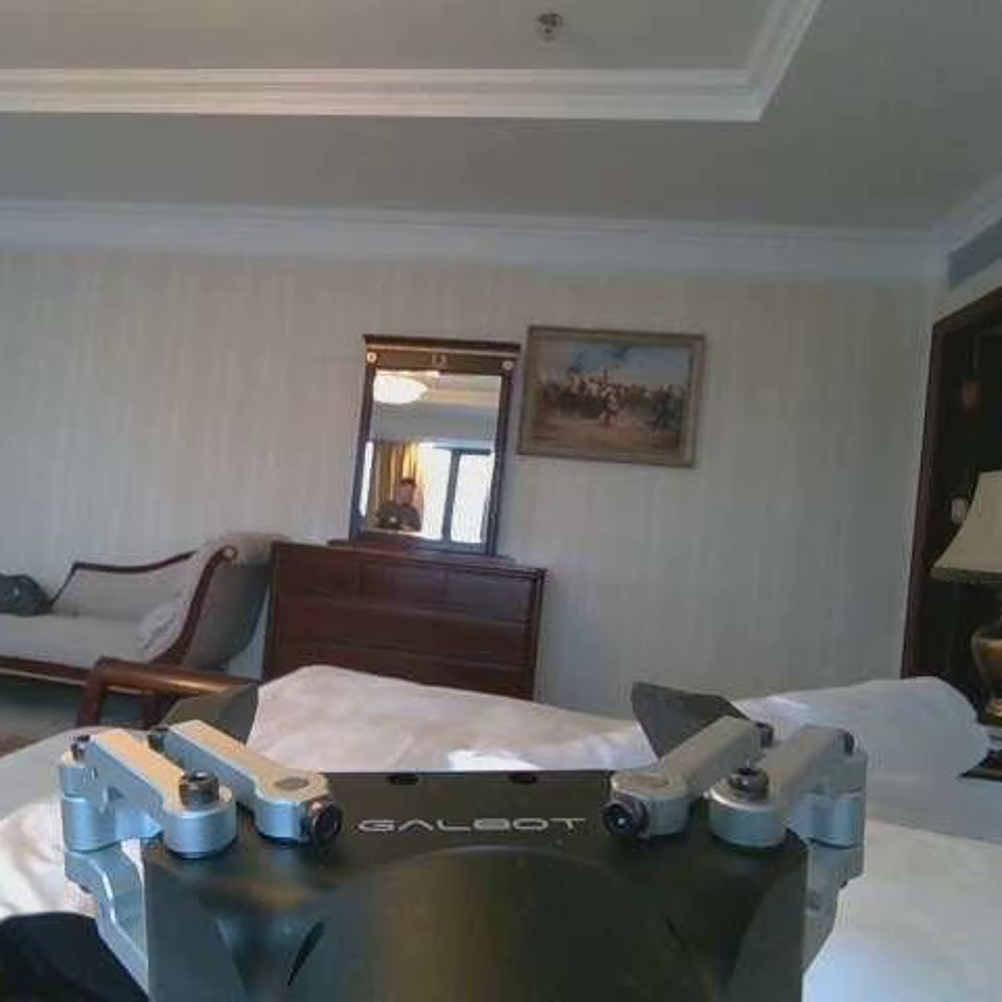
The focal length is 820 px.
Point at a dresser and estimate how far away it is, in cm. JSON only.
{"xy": [420, 616], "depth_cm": 331.0}
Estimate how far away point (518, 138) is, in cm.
298.7
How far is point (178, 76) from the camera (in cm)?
297.9
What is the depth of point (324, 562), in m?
3.387
